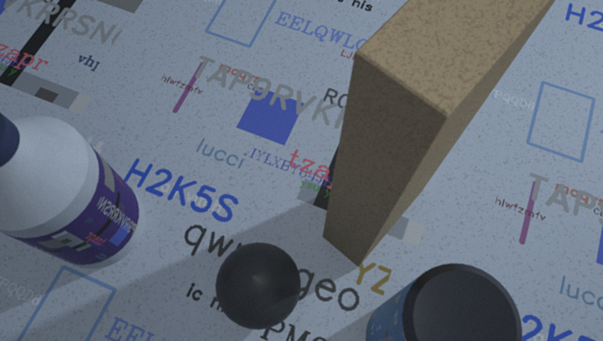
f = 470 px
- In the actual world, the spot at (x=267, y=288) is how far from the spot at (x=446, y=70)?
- Approximately 189 mm
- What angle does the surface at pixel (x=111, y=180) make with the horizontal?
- Approximately 90 deg
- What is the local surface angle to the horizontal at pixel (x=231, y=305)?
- Approximately 51 deg
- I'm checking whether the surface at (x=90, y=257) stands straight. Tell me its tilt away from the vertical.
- Approximately 0 deg
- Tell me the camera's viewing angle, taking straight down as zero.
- Approximately 23 deg
